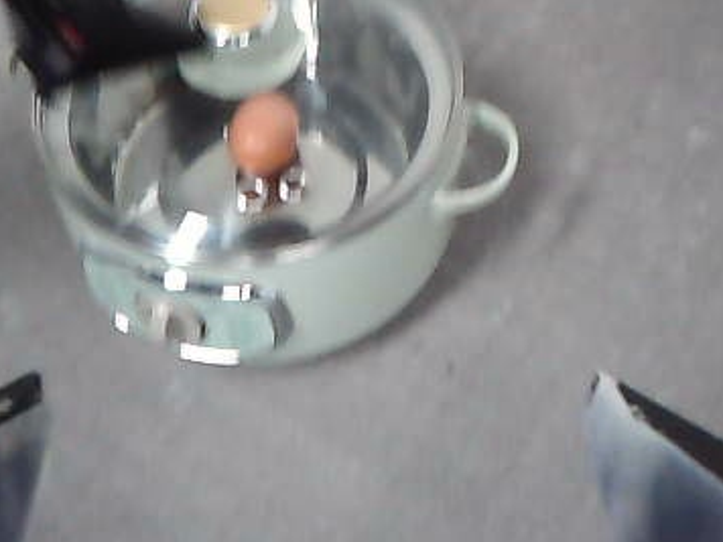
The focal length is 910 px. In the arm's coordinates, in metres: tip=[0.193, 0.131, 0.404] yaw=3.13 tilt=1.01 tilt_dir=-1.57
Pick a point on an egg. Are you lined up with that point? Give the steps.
Egg: at (263, 132)
Spot straight below the gripper: below the image
Gap right in the image: about -0.036 m
Gap up in the image: about 0.313 m
Image right, in the arm's axes = (cos(yaw), sin(yaw)) = (cos(3.13), sin(3.13)) = (-1.000, 0.012)
Image up, in the arm's axes = (-sin(yaw), cos(yaw)) = (-0.012, -1.000)
Move = gap right * image right + gap up * image up = -0.036 * (-1.000, 0.012) + 0.313 * (-0.012, -1.000) = (0.032, -0.313) m
New position = tip + move = (0.193, 0.131) + (0.032, -0.313) = (0.225, -0.182) m
Distance to move = sqrt(0.032^2 + (-0.313)^2) = 0.315 m
Lined up (within 0.02 m)? 0.315 >= 0.02, so no
